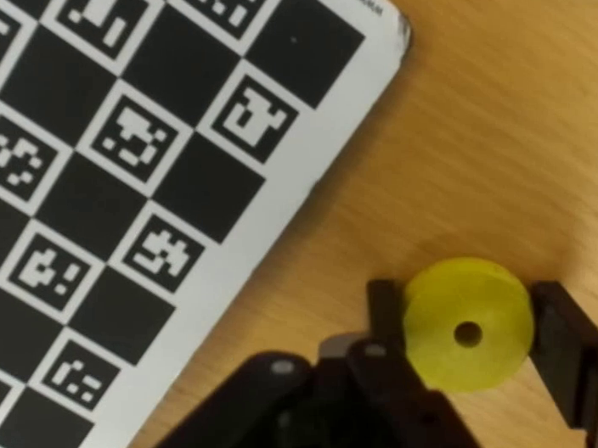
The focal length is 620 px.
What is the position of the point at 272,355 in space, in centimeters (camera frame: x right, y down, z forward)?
(-0.5, 2.5, 12.0)

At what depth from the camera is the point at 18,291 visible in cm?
15.9

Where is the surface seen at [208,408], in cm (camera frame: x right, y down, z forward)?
(-1.5, 3.2, 10.7)

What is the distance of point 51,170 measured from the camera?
151 millimetres

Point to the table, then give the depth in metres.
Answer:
[486,155], 0.154 metres

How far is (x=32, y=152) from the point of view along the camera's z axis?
0.151 m

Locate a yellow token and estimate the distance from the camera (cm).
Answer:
[435,304], 15.5 cm

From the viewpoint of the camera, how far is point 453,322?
0.156 m

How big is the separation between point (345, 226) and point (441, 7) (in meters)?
0.059

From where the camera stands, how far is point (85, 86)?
0.480 feet

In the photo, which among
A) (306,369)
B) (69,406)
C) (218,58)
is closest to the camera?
(306,369)

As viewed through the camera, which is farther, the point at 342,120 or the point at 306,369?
the point at 342,120

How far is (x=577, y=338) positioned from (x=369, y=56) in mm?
78

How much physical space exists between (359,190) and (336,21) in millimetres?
42

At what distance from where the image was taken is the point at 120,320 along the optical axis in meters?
0.160

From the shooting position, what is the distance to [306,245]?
0.541 ft

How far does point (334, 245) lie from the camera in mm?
164

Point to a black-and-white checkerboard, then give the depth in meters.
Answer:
[36, 198], 0.153 meters

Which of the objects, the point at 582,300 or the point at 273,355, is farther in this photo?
the point at 582,300

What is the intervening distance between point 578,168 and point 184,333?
10.8 centimetres
